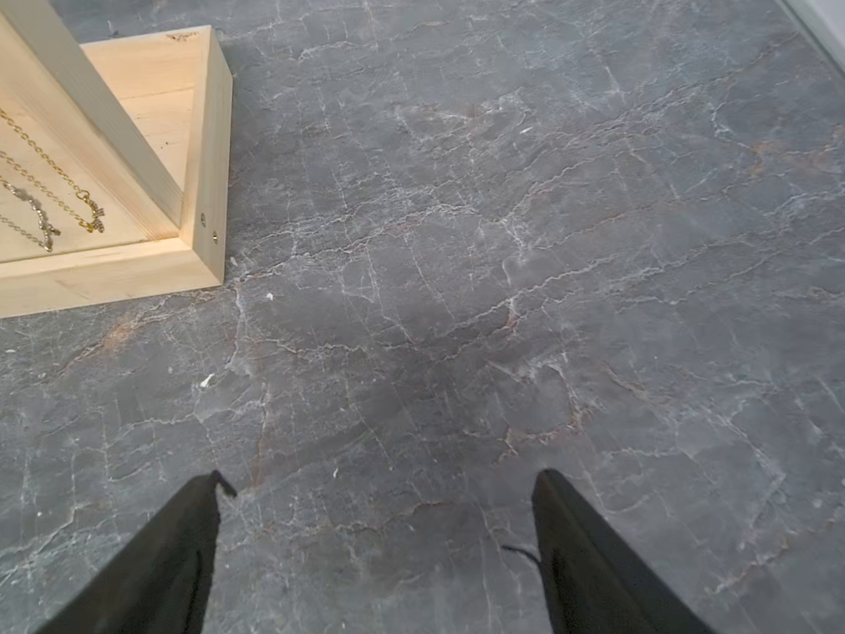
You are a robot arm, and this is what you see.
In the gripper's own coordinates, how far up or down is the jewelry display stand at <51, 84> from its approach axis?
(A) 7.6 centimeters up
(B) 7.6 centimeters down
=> A
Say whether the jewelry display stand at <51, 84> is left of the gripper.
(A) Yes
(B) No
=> A
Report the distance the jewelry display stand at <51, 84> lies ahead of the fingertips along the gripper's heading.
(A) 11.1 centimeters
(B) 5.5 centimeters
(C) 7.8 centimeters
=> C
